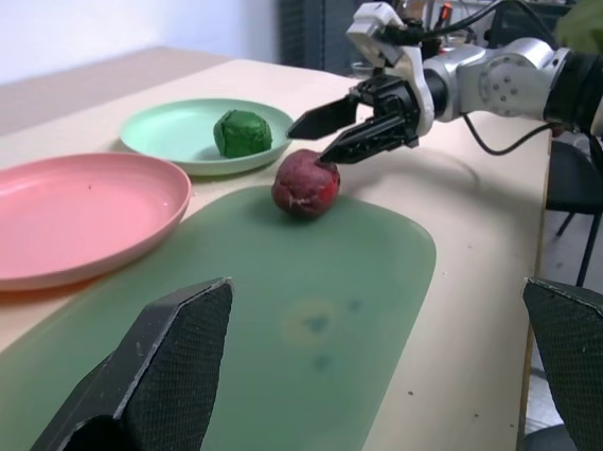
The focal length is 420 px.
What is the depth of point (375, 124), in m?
0.364
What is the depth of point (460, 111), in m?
0.420
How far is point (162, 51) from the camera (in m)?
0.862
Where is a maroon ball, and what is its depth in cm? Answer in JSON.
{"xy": [304, 190], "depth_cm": 33.3}
